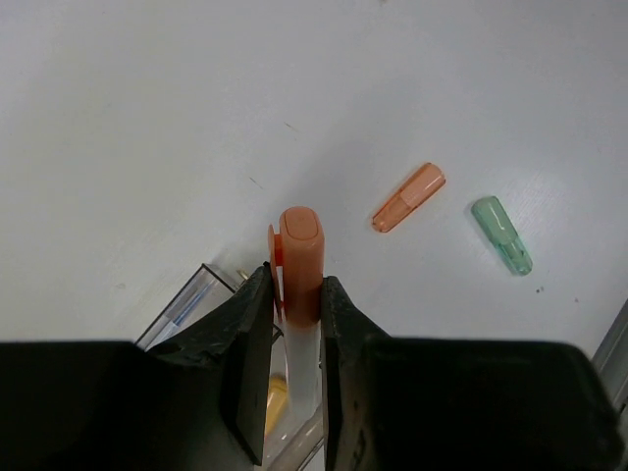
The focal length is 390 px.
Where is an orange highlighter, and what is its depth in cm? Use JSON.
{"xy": [297, 247], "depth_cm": 12.2}
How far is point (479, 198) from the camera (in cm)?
38.5
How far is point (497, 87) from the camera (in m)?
0.398
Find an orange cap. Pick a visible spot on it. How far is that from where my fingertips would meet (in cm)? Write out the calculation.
Where the fingertips would meet: at (298, 282), depth ~ 14.9 cm
Orange cap: at (424, 183), depth ~ 37.0 cm
Ahead = object depth - fingertip depth = 37.0 - 14.9 = 22.1 cm
Right of the fingertips ~ 11.2 cm
Down from the fingertips ~ -7.0 cm
Straight-line distance = sqrt(ahead**2 + right**2 + down**2) = sqrt(22.1**2 + 11.2**2 + (-7.0)**2) = 25.7 cm
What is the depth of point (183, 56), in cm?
36.8
